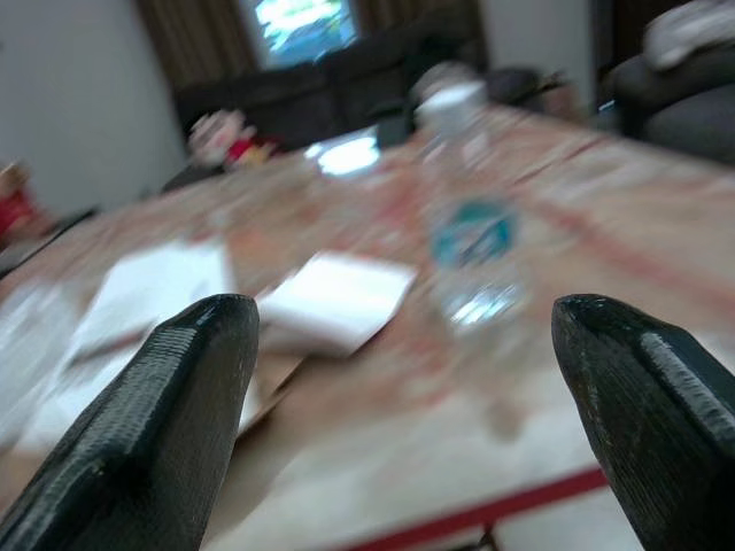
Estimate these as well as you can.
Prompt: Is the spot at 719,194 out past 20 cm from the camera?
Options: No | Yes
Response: Yes

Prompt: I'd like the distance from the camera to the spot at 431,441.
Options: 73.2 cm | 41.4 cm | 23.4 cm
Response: 23.4 cm

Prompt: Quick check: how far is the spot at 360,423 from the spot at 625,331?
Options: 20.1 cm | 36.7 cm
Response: 20.1 cm

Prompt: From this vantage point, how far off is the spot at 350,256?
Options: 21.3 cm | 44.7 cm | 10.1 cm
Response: 44.7 cm

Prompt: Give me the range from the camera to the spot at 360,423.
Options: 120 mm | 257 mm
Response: 257 mm

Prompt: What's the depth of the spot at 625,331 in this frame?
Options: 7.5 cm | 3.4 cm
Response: 7.5 cm

